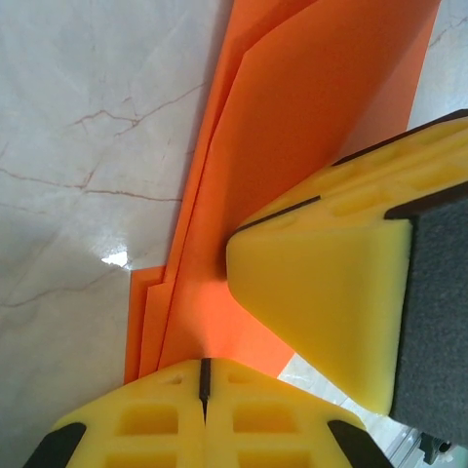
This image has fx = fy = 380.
> relative position of the orange paper sheet located at 311,72 wrt fingertips in gripper coords
Answer in a sentence.
To touch the orange paper sheet located at 311,72, the robot must shift its gripper 2.5 cm to the right, 6.7 cm up and 2.9 cm forward.
